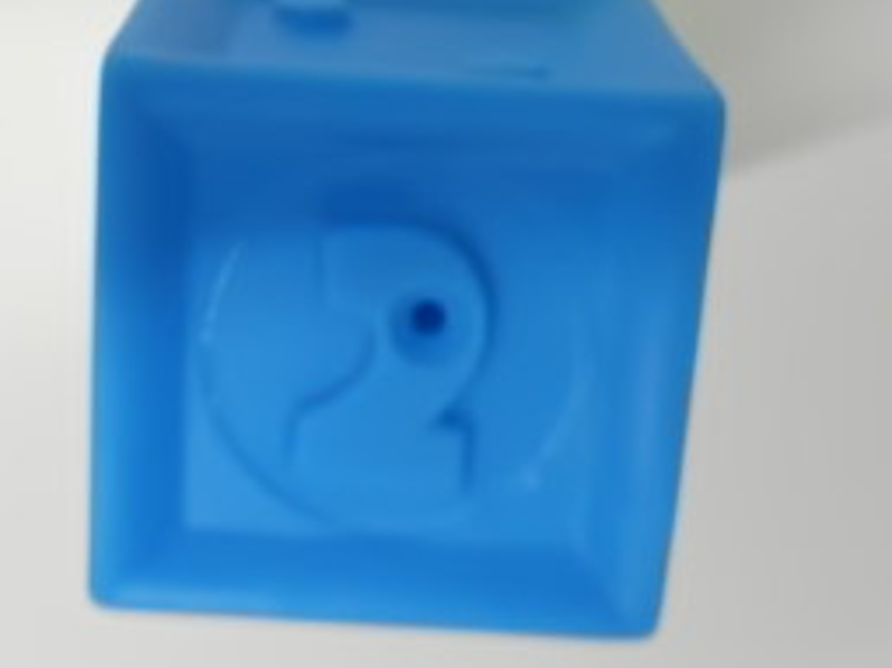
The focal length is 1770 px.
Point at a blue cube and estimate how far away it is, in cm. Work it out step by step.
Pixel: (411, 194)
Edges: (100, 274), (697, 313)
Size in pixels = √((697 − 100)² + (313 − 274)²) = 598 px
True size ≈ 5.3 cm
Depth = focal length × true size / size in pixels = 1770 × 5.3 / 598 = 15.7 cm
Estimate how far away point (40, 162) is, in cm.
26.4
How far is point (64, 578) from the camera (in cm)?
28.4
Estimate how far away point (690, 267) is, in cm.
15.7
